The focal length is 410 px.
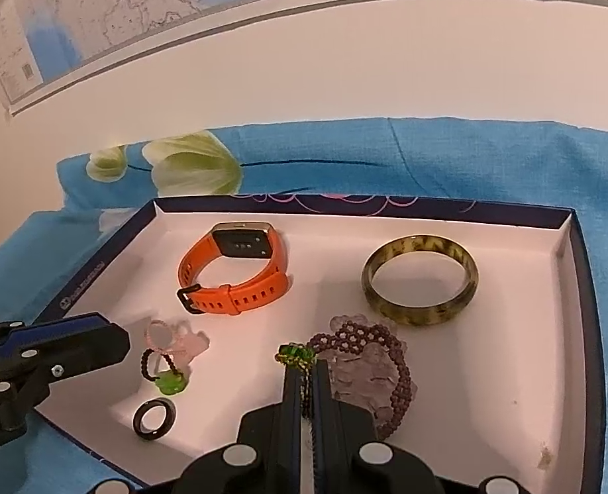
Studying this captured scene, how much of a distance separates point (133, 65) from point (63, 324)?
301 millimetres

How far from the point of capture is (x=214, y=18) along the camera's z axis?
0.974ft

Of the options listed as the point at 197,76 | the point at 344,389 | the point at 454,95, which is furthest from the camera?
the point at 197,76

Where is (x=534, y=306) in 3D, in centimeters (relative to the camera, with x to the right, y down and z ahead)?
(11.5, 2.8, 17.8)

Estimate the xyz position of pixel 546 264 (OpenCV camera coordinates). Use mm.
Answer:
(133, 8, 195)

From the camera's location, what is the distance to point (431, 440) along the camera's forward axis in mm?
141

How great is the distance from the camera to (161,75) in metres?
0.355

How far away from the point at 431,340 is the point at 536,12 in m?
0.217

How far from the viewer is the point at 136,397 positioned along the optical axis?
19.1cm

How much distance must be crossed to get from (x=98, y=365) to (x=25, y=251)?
31.9 cm

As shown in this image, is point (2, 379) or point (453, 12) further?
point (453, 12)

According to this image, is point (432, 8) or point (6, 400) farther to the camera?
point (432, 8)

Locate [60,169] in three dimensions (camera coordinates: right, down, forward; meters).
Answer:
(-0.342, -0.115, 0.493)

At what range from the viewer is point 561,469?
0.112 metres

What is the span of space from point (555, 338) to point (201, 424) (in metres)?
0.171

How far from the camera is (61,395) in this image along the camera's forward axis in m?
0.201

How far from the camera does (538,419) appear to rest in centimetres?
13.3

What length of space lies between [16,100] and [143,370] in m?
0.547

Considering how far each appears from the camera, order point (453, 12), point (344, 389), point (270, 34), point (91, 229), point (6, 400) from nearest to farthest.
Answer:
point (6, 400)
point (344, 389)
point (453, 12)
point (270, 34)
point (91, 229)

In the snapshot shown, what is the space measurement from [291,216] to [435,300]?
110 mm

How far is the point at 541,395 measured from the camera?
5.57 inches

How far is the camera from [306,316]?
21.1cm

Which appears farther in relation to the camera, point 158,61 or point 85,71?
point 85,71
